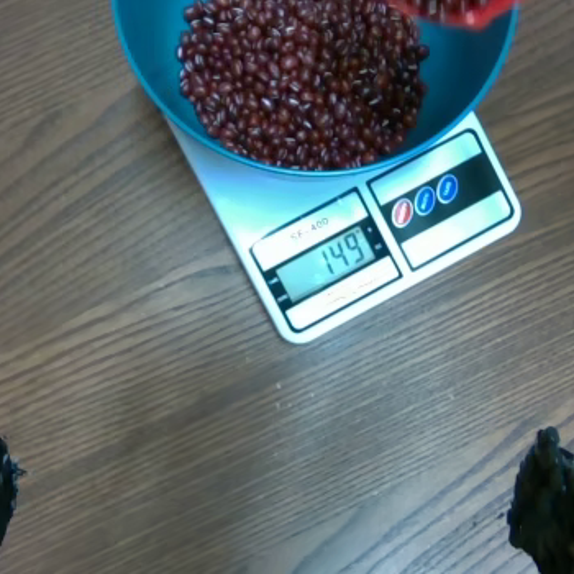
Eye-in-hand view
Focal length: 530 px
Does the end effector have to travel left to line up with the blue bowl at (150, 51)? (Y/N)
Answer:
Y
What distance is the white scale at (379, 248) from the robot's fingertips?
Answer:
Around 8.3 inches to the white scale at (379, 248).
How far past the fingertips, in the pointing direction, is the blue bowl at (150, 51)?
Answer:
That'd be 7.5 inches.
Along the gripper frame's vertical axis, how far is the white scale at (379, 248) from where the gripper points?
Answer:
You'd move 1.6 inches down.
